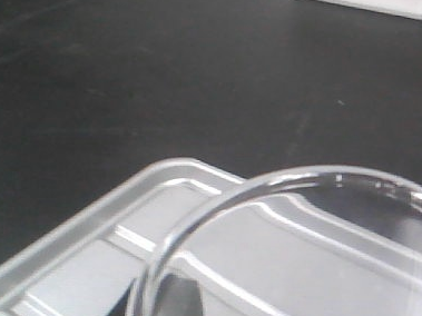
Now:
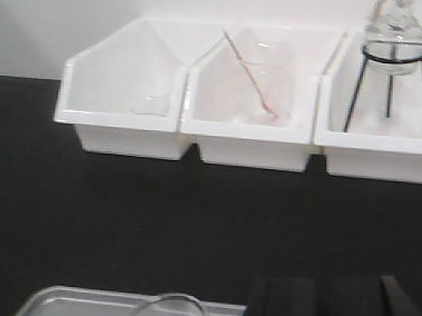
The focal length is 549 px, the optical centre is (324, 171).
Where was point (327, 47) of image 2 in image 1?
out of view
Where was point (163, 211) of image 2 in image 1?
[388, 84]
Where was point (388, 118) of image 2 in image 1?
out of view
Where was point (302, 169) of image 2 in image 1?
out of view
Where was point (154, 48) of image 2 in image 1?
out of view
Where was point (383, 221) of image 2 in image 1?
out of view
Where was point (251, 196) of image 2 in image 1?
out of view
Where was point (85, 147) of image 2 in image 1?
out of view
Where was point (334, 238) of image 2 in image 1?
out of view
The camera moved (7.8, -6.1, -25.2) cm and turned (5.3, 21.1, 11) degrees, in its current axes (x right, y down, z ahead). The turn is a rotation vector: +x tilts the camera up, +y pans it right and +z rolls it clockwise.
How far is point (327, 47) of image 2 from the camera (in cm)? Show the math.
Same point in image 1: out of view, so can't triangulate
Depth by eye ≈ 76.2 cm
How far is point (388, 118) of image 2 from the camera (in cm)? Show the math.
Same point in image 1: out of view, so can't triangulate
Depth by eye ≈ 76.1 cm
